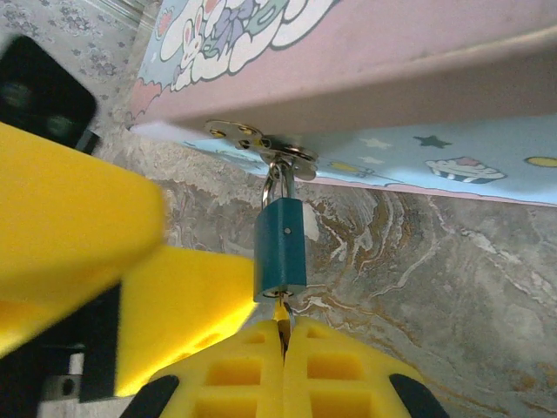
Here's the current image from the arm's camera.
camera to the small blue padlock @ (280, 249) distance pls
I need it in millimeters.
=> 88 millimeters
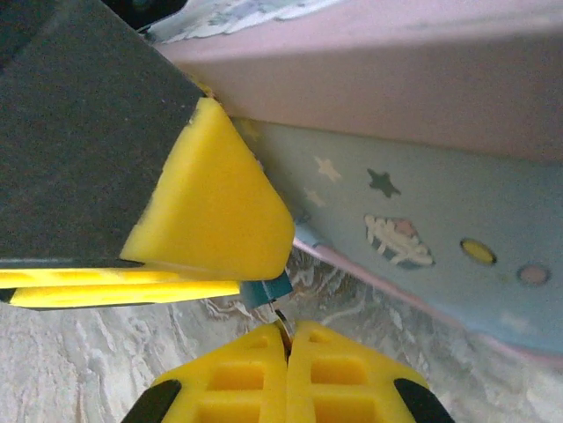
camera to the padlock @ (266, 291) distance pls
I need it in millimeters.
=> 86 millimeters
